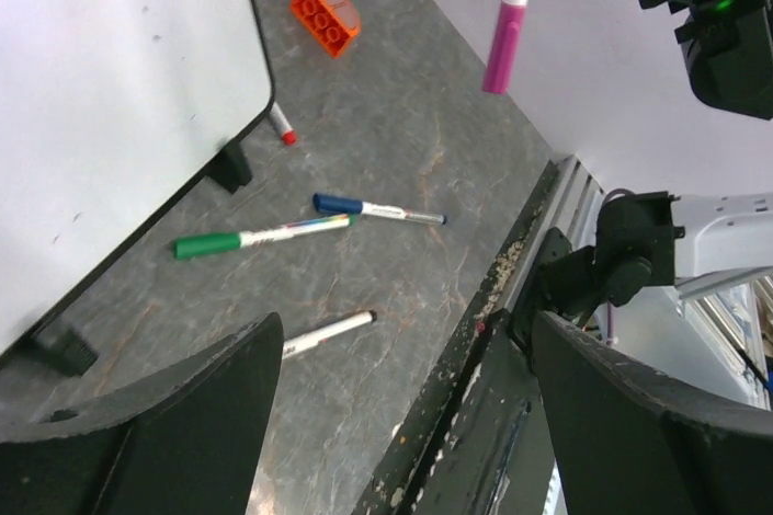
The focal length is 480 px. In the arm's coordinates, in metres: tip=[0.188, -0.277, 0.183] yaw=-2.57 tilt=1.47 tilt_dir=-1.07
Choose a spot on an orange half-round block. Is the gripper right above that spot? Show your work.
Orange half-round block: at (336, 32)
Where the gripper would land: (228, 431)
Offset right in the picture ≈ 0.015 m
Offset up in the picture ≈ 0.366 m
Picture right, in the arm's axes = (cos(yaw), sin(yaw)) = (cos(-2.57), sin(-2.57)) = (-0.841, -0.541)
Picture up, in the arm's axes = (-sin(yaw), cos(yaw)) = (0.541, -0.841)
Move = offset right × picture right + offset up × picture up = 0.015 × (-0.841, -0.541) + 0.366 × (0.541, -0.841) = (0.185, -0.316) m
Target = tip + move = (0.188, -0.277) + (0.185, -0.316) = (0.373, -0.593) m
Distance to move = √(0.185² + (-0.316)²) = 0.366 m
Lined up (within 0.02 m)? 0.366 ≥ 0.02, so no
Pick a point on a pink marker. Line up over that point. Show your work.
Pink marker: at (507, 33)
Where the gripper would land: (228, 431)
Offset right in the picture ≈ 0.024 m
Offset up in the picture ≈ 0.130 m
Picture right, in the arm's axes = (cos(yaw), sin(yaw)) = (cos(-2.57), sin(-2.57)) = (-0.841, -0.541)
Picture up, in the arm's axes = (-sin(yaw), cos(yaw)) = (0.541, -0.841)
Move = offset right × picture right + offset up × picture up = 0.024 × (-0.841, -0.541) + 0.130 × (0.541, -0.841) = (0.050, -0.122) m
Target = tip + move = (0.188, -0.277) + (0.050, -0.122) = (0.238, -0.399) m
Distance to move = √(0.050² + (-0.122)²) = 0.132 m
Lined up to begin with (within 0.02 m)? 0.132 ≥ 0.02, so no
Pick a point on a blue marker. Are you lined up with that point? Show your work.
Blue marker: at (329, 205)
Where the gripper would land: (228, 431)
Offset right in the picture ≈ 0.038 m
Offset up in the picture ≈ 0.174 m
Picture right, in the arm's axes = (cos(yaw), sin(yaw)) = (cos(-2.57), sin(-2.57)) = (-0.841, -0.541)
Picture up, in the arm's axes = (-sin(yaw), cos(yaw)) = (0.541, -0.841)
Move = offset right × picture right + offset up × picture up = 0.038 × (-0.841, -0.541) + 0.174 × (0.541, -0.841) = (0.062, -0.167) m
Target = tip + move = (0.188, -0.277) + (0.062, -0.167) = (0.250, -0.444) m
Distance to move = √(0.062² + (-0.167)²) = 0.178 m
Lined up (within 0.02 m)? 0.178 ≥ 0.02, so no
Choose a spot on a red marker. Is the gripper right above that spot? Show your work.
Red marker: at (284, 130)
Where the gripper would land: (228, 431)
Offset right in the picture ≈ -0.008 m, after correcting for the viewing angle (in raw pixels, the point is right of the landing spot)
Offset up in the picture ≈ 0.226 m
Picture right, in the arm's axes = (cos(yaw), sin(yaw)) = (cos(-2.57), sin(-2.57)) = (-0.841, -0.541)
Picture up, in the arm's axes = (-sin(yaw), cos(yaw)) = (0.541, -0.841)
Move = offset right × picture right + offset up × picture up = -0.008 × (-0.841, -0.541) + 0.226 × (0.541, -0.841) = (0.129, -0.186) m
Target = tip + move = (0.188, -0.277) + (0.129, -0.186) = (0.317, -0.463) m
Distance to move = √(0.129² + (-0.186)²) = 0.226 m
Lined up (within 0.02 m)? 0.226 ≥ 0.02, so no
